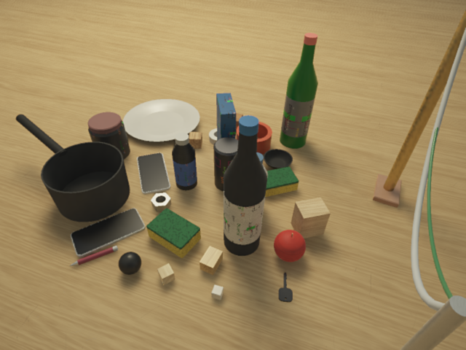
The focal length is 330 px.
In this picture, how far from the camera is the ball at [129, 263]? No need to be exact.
About 609 mm from the camera.

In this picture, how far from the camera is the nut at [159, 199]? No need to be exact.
About 769 mm from the camera.

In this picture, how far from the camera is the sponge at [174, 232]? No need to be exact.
About 664 mm from the camera.

